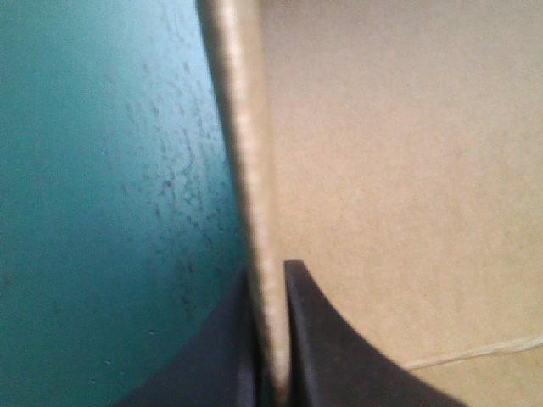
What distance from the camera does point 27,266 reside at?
26.1 cm

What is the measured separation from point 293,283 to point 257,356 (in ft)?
0.074

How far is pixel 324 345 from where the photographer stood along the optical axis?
0.247 feet

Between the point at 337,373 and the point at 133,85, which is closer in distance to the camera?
the point at 337,373

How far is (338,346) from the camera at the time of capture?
0.075 meters

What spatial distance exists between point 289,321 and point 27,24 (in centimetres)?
29.1

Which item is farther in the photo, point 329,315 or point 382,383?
point 329,315

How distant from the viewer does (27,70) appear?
0.919 ft

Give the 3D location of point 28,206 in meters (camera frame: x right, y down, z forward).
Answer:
(-0.151, 0.015, 0.267)

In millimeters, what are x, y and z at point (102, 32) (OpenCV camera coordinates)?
(-114, -103, 291)

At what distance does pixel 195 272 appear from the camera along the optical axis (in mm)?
273

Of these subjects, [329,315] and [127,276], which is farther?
[127,276]

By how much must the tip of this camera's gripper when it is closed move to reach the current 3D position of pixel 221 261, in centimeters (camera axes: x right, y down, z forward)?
(-3.3, 2.1, 15.6)

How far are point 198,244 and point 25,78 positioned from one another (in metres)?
0.158

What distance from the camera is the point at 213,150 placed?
0.287 metres

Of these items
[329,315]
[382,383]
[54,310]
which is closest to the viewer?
[382,383]

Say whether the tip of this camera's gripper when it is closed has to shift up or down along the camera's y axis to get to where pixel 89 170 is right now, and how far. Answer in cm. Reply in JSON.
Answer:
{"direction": "up", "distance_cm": 3.9}

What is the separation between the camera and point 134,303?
0.873 ft

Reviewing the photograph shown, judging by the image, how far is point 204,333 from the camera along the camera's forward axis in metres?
0.082

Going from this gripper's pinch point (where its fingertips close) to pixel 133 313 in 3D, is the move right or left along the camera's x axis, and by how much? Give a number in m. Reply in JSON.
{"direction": "left", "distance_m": 0.086}

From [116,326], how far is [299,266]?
19.6 centimetres

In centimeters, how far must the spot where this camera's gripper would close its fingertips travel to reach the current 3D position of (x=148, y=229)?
17.3

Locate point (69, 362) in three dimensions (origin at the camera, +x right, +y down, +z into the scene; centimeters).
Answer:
(-12.0, 10.9, 25.7)

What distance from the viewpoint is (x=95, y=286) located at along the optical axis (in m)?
0.265

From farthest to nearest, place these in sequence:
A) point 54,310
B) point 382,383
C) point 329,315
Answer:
1. point 54,310
2. point 329,315
3. point 382,383

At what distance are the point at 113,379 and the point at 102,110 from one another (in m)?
0.171

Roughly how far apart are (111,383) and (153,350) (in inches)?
1.20
